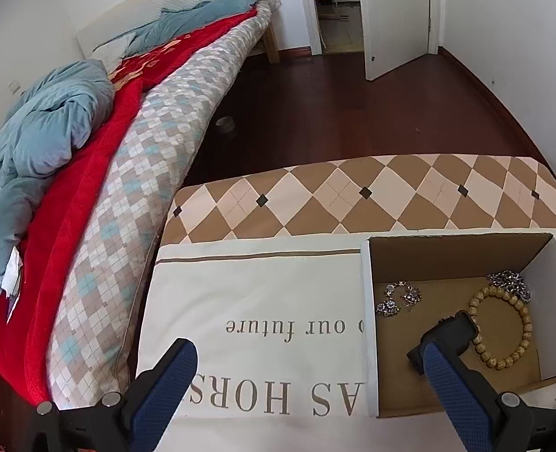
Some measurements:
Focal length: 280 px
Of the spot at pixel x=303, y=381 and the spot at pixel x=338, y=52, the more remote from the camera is the spot at pixel x=338, y=52.
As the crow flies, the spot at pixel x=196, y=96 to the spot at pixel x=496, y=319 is 71 centimeters.
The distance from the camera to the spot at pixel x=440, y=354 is 8 centimeters.
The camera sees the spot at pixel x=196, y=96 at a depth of 61 centimeters.
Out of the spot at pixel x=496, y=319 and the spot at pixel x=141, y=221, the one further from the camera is the spot at pixel x=141, y=221.
